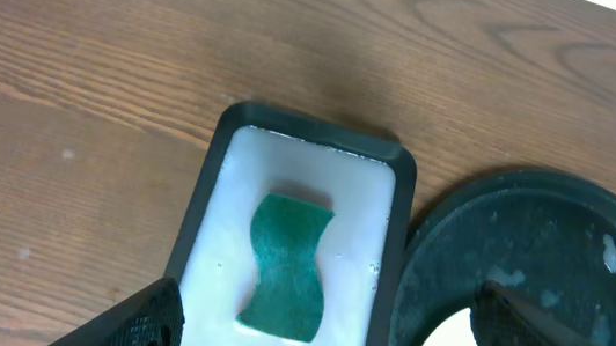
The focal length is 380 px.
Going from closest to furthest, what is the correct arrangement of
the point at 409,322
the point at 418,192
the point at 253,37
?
the point at 409,322
the point at 418,192
the point at 253,37

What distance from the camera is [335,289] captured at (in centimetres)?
34.4

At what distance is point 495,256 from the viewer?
1.210 feet

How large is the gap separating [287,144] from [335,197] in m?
0.071

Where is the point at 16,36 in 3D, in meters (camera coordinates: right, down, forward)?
(-0.290, -0.136, 0.384)

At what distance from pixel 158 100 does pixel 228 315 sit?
0.715 ft

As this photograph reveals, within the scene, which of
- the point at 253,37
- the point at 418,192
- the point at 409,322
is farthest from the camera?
the point at 253,37

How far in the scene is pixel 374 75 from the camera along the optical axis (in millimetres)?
415

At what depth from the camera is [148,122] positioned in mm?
374

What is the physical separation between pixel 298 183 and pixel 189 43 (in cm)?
19.1

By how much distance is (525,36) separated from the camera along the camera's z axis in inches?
17.86

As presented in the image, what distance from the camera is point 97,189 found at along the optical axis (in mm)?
351

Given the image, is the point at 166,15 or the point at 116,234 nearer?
the point at 116,234

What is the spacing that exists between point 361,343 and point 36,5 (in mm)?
465

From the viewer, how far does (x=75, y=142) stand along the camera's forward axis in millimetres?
361

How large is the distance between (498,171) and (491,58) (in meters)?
0.144

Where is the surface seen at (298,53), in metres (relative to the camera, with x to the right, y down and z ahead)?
(-0.010, -0.131, 0.412)

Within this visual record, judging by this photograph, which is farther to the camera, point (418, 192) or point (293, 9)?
point (293, 9)

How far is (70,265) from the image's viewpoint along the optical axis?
0.332 m

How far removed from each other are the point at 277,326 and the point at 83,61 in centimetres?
31.8

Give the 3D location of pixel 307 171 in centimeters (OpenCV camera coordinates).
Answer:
(0.0, -0.1, 37.2)

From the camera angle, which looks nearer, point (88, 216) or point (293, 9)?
point (88, 216)

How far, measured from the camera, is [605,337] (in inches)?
14.08
